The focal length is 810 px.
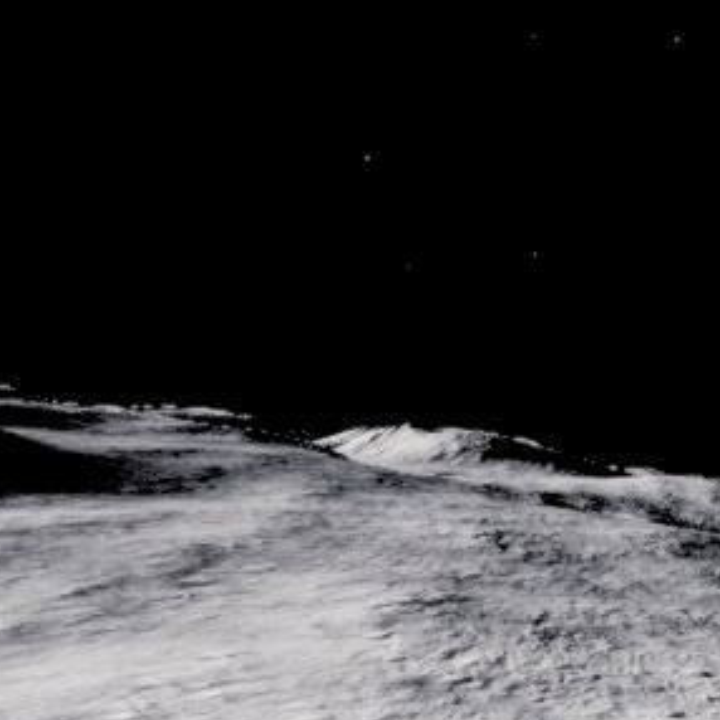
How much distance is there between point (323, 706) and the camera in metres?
27.6

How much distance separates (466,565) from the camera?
64142 mm

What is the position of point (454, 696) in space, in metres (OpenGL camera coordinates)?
(3.56, -12.73, -28.88)

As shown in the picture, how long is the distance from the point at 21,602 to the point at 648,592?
4301 centimetres

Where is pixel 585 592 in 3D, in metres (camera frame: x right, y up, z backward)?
(16.48, -17.56, -56.68)

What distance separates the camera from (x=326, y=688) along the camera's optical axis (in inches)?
1186

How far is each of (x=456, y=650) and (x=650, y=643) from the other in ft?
39.6

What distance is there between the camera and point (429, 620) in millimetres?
44750

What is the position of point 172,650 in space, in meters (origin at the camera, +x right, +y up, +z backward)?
(-8.52, -13.87, -37.01)

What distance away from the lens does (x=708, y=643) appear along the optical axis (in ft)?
142

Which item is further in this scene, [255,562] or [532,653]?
[255,562]

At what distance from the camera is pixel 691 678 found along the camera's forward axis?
3353 cm

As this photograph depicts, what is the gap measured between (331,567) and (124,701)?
31.3 meters

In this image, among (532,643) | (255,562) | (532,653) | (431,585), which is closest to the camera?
(532,653)

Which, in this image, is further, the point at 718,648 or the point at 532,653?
the point at 718,648

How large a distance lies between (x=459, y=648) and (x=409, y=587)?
53.7 feet

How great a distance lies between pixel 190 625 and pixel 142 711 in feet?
47.1

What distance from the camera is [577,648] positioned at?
39291mm

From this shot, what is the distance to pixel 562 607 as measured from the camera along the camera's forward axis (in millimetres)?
50706

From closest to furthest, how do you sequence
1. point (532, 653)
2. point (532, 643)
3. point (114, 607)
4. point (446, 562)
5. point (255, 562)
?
point (532, 653), point (532, 643), point (114, 607), point (255, 562), point (446, 562)

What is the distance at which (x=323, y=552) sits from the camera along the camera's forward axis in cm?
6566

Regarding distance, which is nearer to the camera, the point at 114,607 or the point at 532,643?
the point at 532,643

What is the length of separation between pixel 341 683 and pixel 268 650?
276 inches
